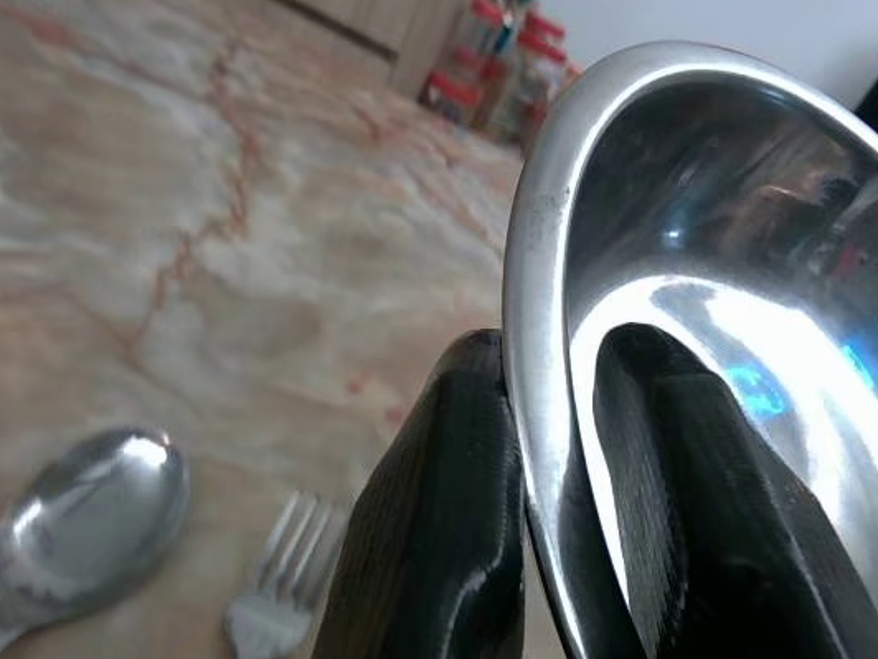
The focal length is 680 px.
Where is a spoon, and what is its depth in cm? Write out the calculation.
Position in the image: (98, 519)
Opposite edges: (30, 488), (107, 603)
Size in pixels = sqrt((107 - 30)^2 + (603 - 488)^2) = 138 px
Physical size ≈ 3.7 cm
Distance = focal length * physical size / size in pixels = 680 * 3.7 / 138 = 18.2 cm
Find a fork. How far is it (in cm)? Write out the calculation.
Position in the image: (269, 618)
Opposite edges: (248, 587), (309, 621)
Size in pixels = sqrt((309 - 248)^2 + (621 - 587)^2) = 70 px
Physical size ≈ 2.1 cm
Distance = focal length * physical size / size in pixels = 680 * 2.1 / 70 = 20.4 cm
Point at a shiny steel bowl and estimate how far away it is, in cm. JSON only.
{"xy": [707, 202], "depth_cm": 15.6}
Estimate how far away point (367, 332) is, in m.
0.35
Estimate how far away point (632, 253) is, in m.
0.15
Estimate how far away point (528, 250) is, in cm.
8.7
